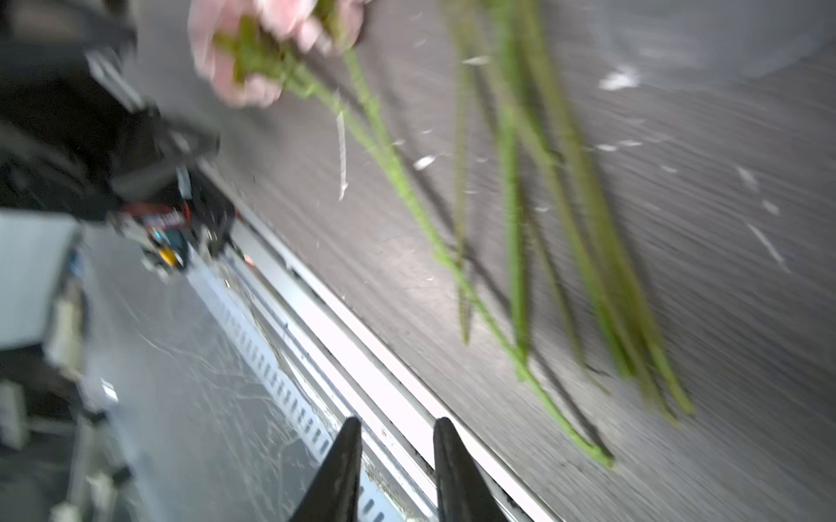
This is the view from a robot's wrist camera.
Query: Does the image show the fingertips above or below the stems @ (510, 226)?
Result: below
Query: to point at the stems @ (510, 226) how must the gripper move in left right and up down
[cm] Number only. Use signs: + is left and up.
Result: (-6.5, +3.0)
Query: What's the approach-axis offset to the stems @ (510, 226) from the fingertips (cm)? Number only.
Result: 9.6
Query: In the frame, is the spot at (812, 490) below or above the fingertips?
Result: below
